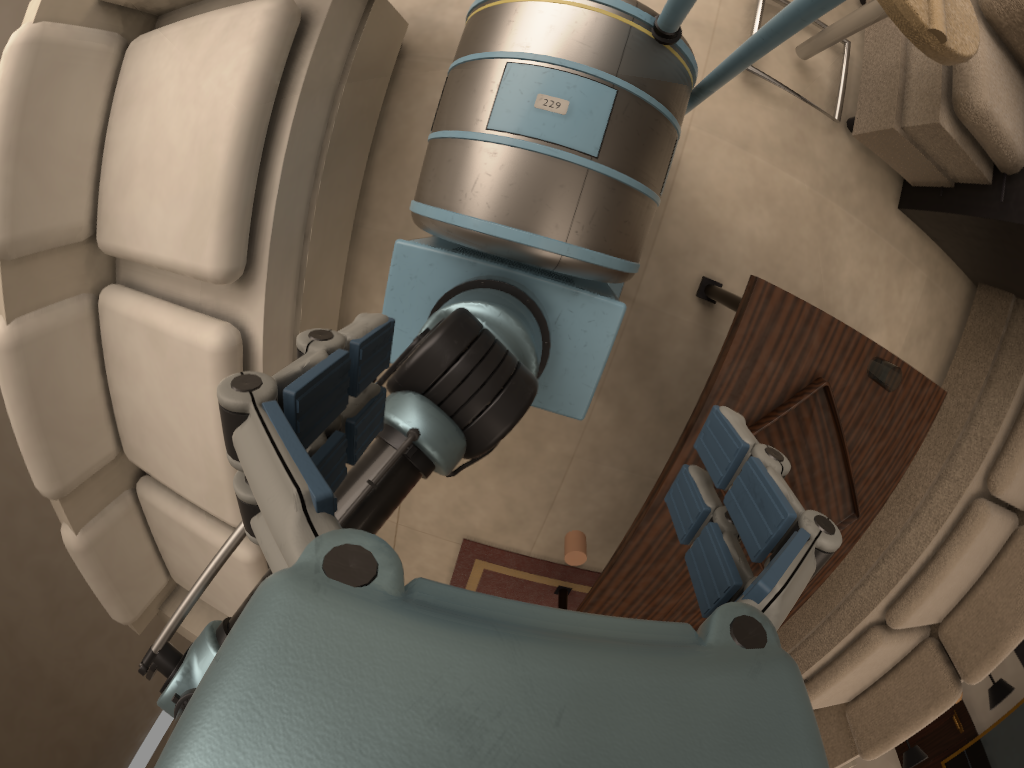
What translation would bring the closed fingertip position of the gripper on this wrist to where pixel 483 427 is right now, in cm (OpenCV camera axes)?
(-4.2, 3.3, 27.1)

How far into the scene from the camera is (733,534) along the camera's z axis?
11.6 cm

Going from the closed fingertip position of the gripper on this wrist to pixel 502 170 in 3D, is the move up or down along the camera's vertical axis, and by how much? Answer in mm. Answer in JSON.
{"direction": "up", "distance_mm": 300}

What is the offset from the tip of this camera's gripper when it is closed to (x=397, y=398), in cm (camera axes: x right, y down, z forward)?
(-13.1, 0.2, 26.0)

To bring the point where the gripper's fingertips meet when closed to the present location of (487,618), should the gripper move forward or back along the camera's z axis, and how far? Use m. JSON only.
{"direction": "back", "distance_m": 0.100}

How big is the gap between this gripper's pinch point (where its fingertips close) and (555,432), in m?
1.279

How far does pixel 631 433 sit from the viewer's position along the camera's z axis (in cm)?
137.8

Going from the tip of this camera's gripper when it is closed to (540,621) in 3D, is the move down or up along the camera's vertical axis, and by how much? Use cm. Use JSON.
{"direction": "down", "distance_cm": 2.1}

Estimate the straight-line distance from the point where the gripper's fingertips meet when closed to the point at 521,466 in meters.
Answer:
1.365

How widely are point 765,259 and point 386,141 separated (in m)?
1.281

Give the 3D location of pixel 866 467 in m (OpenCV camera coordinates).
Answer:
(1.080, 0.254, 0.873)

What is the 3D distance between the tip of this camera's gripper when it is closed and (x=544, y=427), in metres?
1.271

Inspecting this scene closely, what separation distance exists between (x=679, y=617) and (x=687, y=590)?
0.527 feet

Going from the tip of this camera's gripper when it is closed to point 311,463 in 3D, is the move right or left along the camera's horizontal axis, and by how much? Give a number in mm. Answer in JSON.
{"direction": "left", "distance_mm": 47}

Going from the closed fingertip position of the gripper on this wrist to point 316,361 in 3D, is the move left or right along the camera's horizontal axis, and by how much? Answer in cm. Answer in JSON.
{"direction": "left", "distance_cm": 6.2}

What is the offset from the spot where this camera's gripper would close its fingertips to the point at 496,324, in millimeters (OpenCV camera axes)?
(-31, -87, 352)

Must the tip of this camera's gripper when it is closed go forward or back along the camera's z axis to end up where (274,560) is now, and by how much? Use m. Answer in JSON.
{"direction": "back", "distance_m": 0.072}

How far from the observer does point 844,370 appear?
78.2 centimetres

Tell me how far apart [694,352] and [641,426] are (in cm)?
31.9

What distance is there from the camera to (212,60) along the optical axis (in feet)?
1.691
